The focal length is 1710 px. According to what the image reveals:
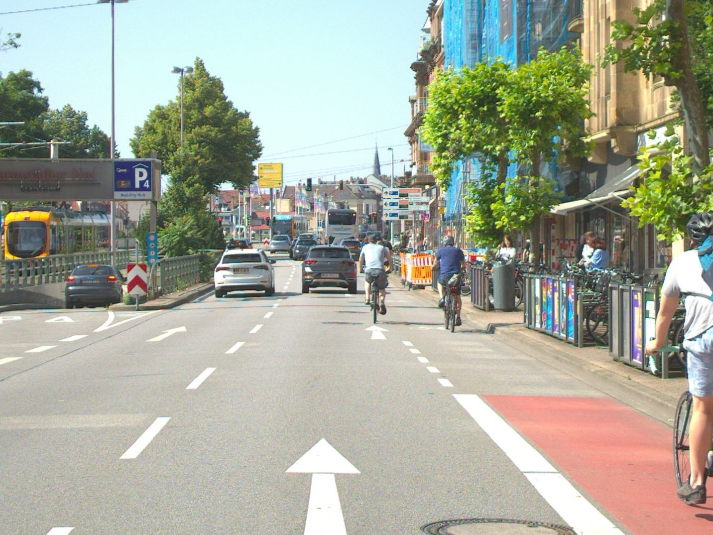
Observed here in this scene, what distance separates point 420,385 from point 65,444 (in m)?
6.34

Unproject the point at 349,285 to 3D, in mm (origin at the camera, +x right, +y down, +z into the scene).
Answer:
(-207, 559, 53920)

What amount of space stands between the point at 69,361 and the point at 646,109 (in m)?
22.6

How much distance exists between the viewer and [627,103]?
143ft

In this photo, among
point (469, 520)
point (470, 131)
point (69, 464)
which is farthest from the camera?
point (470, 131)

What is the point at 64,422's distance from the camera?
15951 millimetres

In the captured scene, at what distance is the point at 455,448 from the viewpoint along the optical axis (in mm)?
13561

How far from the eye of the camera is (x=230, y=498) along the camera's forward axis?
10.8 metres

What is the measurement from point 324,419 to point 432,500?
4.91 meters

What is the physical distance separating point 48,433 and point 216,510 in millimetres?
4844

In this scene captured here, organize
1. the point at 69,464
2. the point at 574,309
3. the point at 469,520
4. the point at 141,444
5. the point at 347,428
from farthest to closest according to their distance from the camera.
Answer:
the point at 574,309 → the point at 347,428 → the point at 141,444 → the point at 69,464 → the point at 469,520

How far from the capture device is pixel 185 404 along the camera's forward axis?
1728 cm

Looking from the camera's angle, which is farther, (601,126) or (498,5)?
(498,5)

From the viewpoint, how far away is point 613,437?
48.0ft

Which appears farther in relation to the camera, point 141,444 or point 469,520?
point 141,444

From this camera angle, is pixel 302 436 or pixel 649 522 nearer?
pixel 649 522

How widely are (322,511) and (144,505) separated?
1.18m

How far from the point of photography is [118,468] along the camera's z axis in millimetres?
12248

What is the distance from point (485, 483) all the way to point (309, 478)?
1200 mm

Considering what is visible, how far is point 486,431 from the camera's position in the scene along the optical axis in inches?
589

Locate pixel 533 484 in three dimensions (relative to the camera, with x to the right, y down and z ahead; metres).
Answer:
(1.19, 1.45, 11.47)

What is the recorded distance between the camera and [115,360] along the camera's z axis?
81.0 feet

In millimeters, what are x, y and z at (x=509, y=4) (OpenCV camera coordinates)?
(5260, -8955, 58567)
